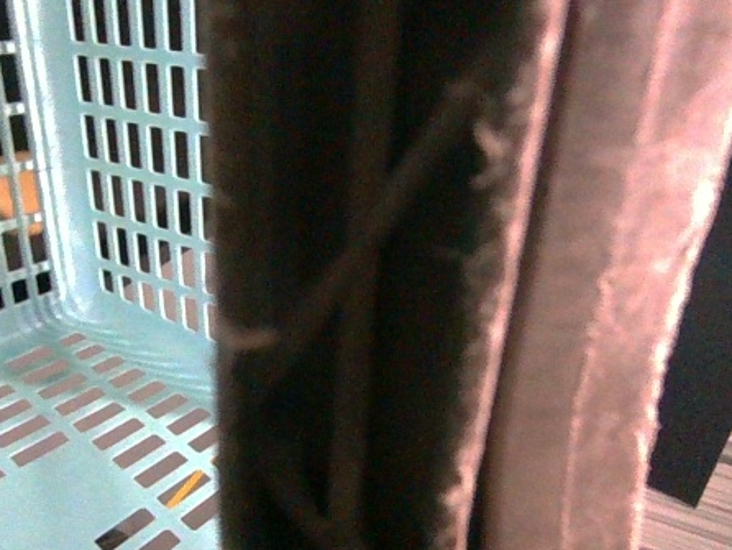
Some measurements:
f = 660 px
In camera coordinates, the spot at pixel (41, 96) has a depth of 30.5 centimetres.
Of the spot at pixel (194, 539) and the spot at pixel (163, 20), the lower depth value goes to the spot at pixel (194, 539).
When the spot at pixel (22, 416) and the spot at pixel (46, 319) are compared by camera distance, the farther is the spot at pixel (46, 319).
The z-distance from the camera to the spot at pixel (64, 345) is 33.0 centimetres.
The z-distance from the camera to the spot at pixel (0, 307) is 32.2 centimetres.
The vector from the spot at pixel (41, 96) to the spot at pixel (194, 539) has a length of 21.7 centimetres.
